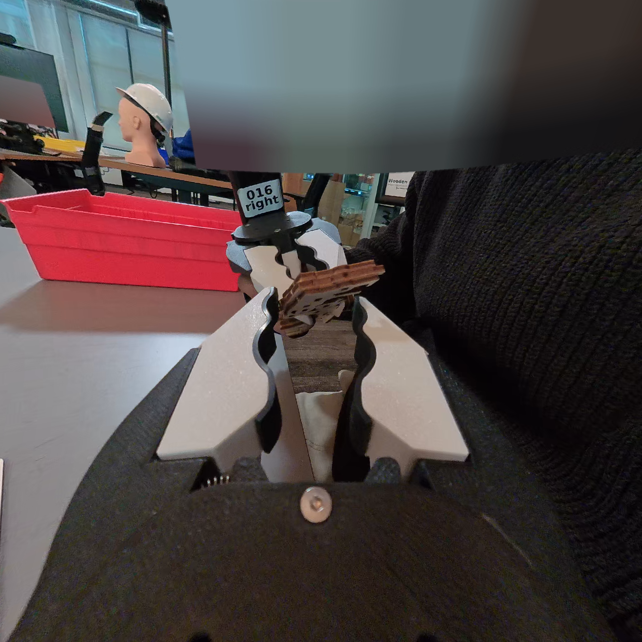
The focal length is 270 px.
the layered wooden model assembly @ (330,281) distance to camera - 107 millimetres
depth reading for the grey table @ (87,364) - 252 millimetres
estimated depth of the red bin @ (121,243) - 371 millimetres
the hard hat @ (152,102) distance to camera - 1388 millimetres
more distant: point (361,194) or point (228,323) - point (361,194)
